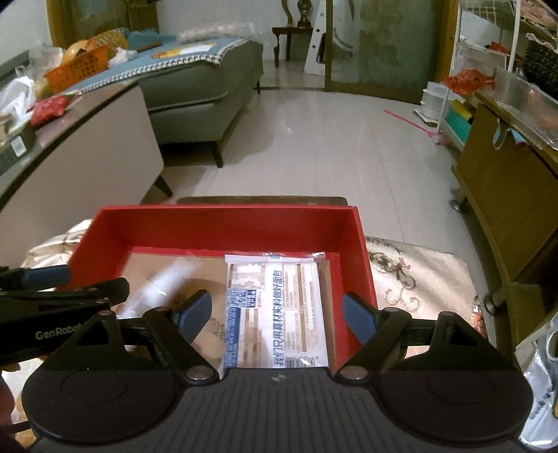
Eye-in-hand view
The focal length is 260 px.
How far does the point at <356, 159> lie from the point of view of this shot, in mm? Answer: About 908 millimeters from the camera.
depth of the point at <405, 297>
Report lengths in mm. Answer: The depth is 243 millimeters.
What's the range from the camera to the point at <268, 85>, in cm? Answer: I'd estimate 156.2 centimeters.
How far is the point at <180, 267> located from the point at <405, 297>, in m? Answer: My estimate is 0.237 meters.
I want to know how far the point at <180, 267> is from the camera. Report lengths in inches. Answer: It's about 10.2 inches away.
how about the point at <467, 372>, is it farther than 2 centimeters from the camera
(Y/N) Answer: Y.
